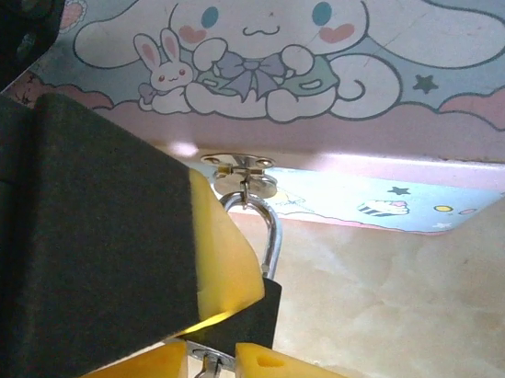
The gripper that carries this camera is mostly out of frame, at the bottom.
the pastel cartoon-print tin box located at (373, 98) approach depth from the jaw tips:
3.1 cm
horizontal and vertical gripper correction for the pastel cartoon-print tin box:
4.2 cm to the right; 6.1 cm up
